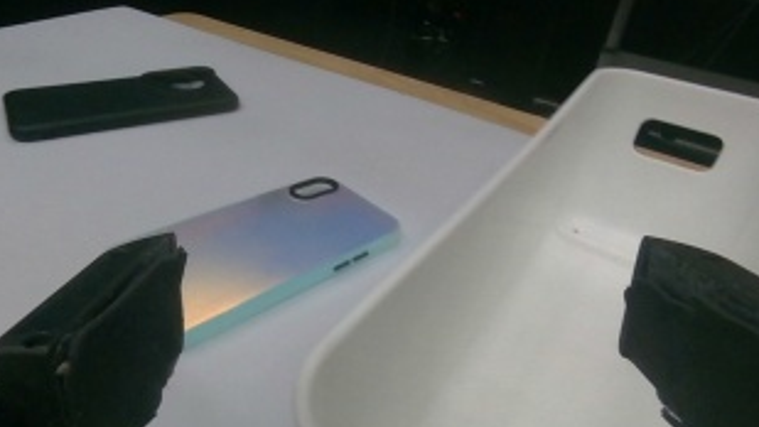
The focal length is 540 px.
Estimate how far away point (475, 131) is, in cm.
43.3
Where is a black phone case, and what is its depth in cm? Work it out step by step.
Location: (121, 101)
Opposite edges: (7, 117), (229, 88)
Span in pixels = √((229 − 7)² + (117 − 88)²) = 224 px
Physical span ≈ 15.9 cm
Depth = focal length × physical span ÷ span in pixels = 540 × 15.9 ÷ 224 = 38.3 cm
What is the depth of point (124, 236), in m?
0.285
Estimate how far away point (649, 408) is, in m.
0.217
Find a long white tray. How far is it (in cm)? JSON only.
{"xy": [517, 337], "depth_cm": 24.4}
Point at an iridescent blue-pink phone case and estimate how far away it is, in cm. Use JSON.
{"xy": [266, 241], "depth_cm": 28.1}
